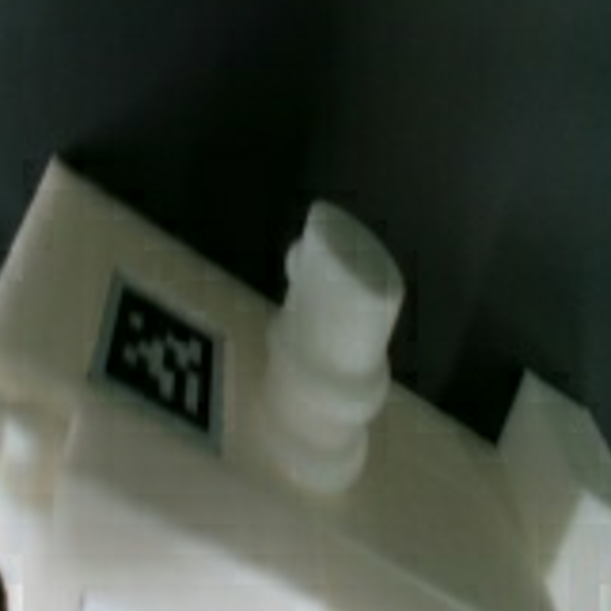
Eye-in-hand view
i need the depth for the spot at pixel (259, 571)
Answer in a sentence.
From where the picture was taken, the spot at pixel (259, 571) is about 9.8 centimetres away.
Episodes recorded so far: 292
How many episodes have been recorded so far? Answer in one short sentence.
So far, 292 episodes have been recorded.
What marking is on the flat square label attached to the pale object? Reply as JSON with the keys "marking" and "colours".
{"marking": "blocky pixel-like code", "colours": ["black", "white"]}
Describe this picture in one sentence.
A blurry close-up shows a pale, off-white object with a rounded post sticking up from it and a square coded tag beside the post, against a dark background.
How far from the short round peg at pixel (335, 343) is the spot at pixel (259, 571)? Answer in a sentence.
The spot at pixel (259, 571) and the short round peg at pixel (335, 343) sit about 2.7 centimetres from each other.
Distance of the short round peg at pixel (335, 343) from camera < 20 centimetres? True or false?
true
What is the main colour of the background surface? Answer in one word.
Black
